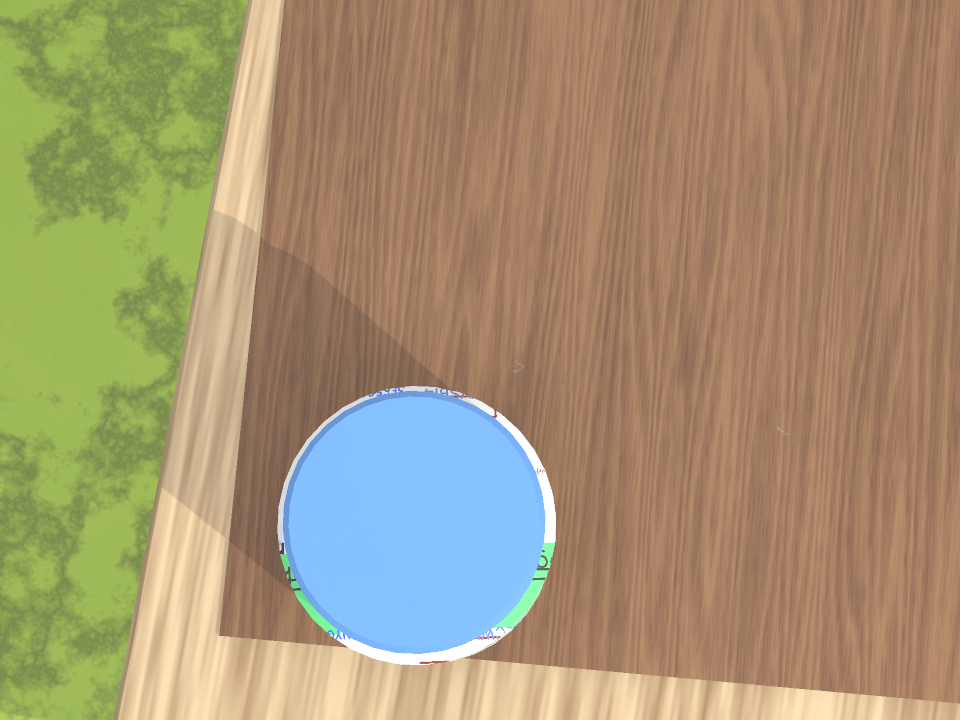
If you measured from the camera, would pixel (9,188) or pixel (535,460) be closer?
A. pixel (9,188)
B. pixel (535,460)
B
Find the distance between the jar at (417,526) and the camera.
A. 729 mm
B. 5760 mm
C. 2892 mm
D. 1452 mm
A
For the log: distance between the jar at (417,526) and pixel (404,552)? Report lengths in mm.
9 mm
